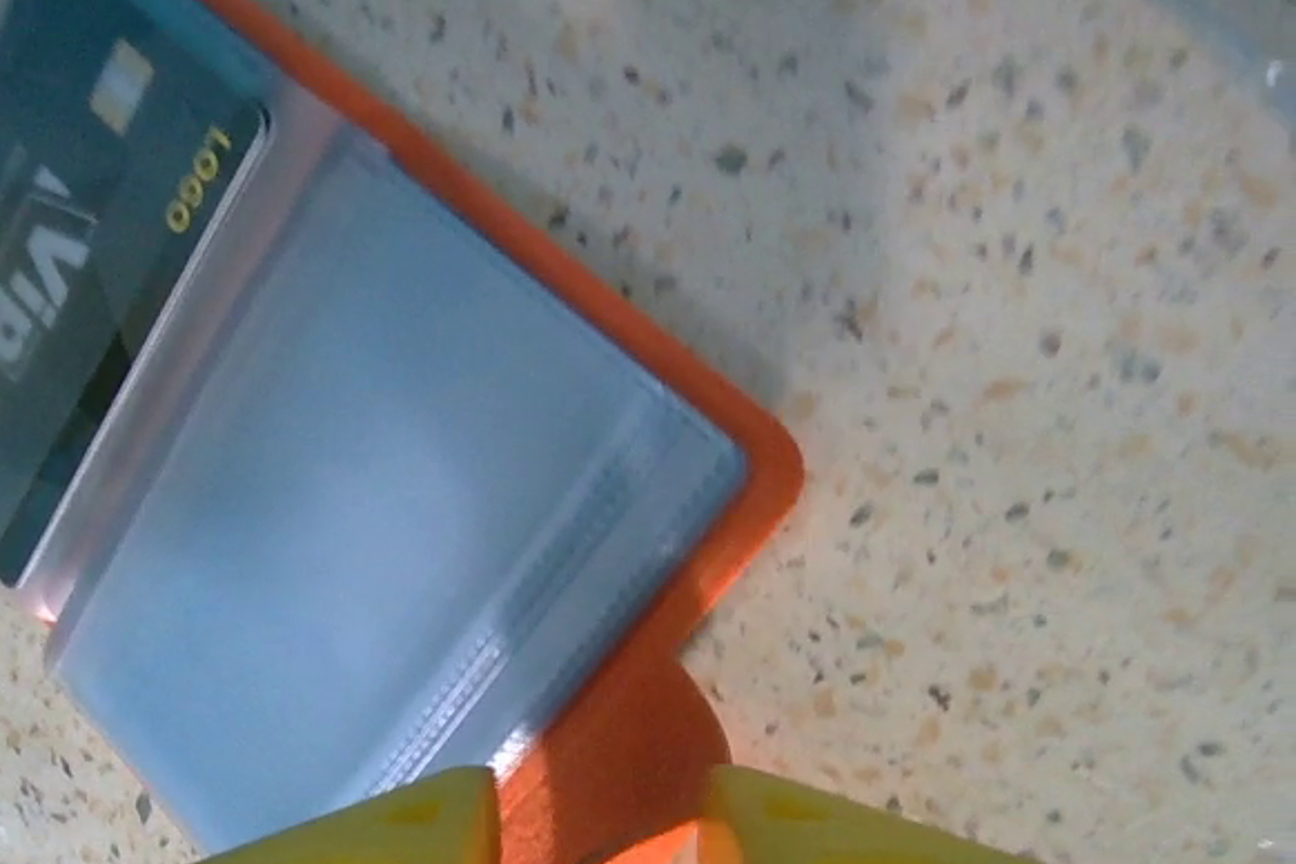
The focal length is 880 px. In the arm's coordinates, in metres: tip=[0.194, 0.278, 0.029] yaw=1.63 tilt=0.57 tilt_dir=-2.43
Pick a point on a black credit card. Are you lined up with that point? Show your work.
Black credit card: pixel (101, 143)
Where the gripper would land: (635, 776)
Gap right in the picture ≈ -0.078 m
Gap up in the picture ≈ 0.085 m
Picture right, in the arm's axes = (cos(yaw), sin(yaw)) = (cos(1.63), sin(1.63)) = (-0.059, 0.998)
Picture up, in the arm's axes = (-sin(yaw), cos(yaw)) = (-0.998, -0.059)
Move = gap right × picture right + gap up × picture up = -0.078 × (-0.059, 0.998) + 0.085 × (-0.998, -0.059) = (-0.080, -0.083) m
Goal = tip + move = (0.194, 0.278) + (-0.080, -0.083) = (0.114, 0.195) m
Distance to move = √((-0.080)² + (-0.083)²) = 0.115 m
Lined up (within 0.02 m)? 0.115 ≥ 0.02, so no
